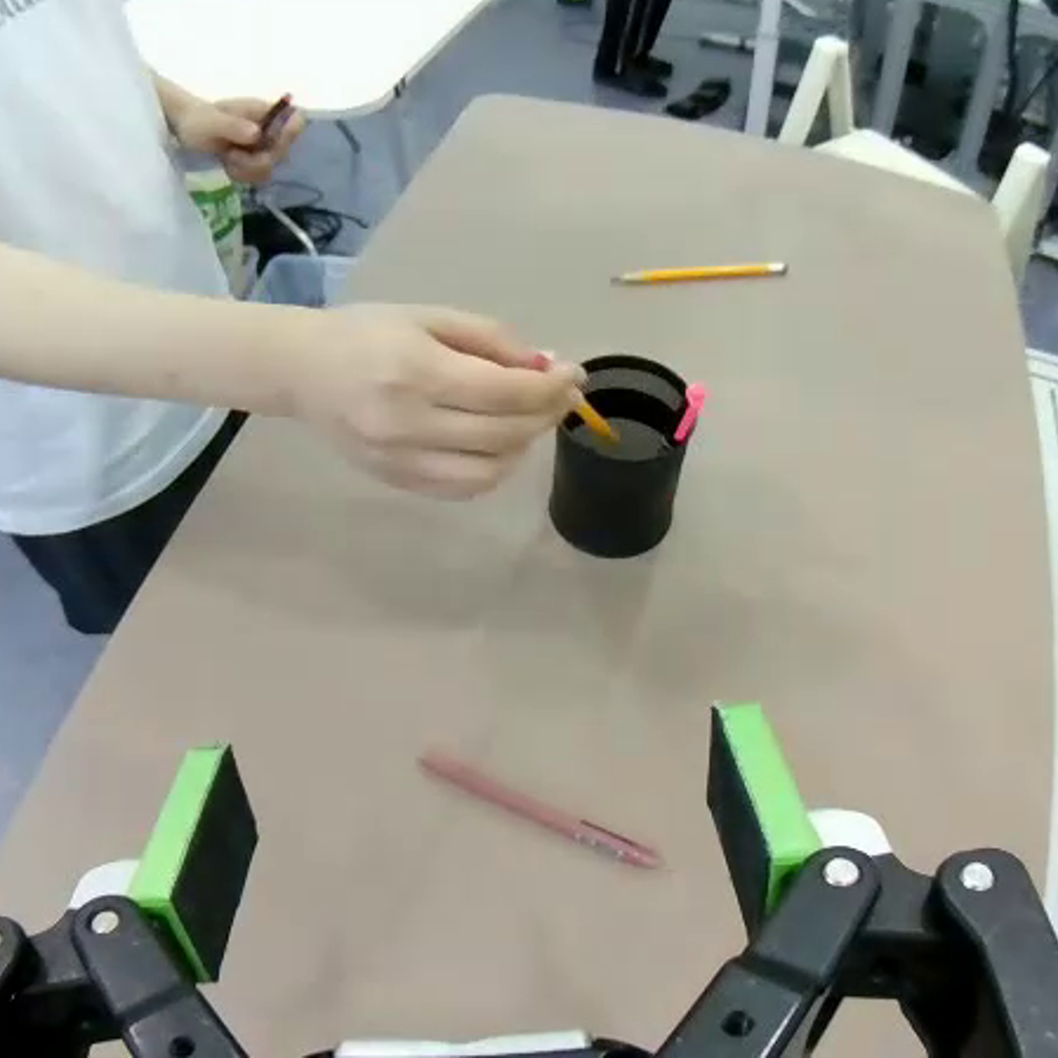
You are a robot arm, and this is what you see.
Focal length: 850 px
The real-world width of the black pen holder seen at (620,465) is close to 7 centimeters.
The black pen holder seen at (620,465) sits 47 centimeters from the camera.
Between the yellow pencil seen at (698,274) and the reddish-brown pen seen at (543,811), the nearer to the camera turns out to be the reddish-brown pen.
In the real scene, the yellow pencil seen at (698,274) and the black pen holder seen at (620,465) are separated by 31 centimeters, point to point.
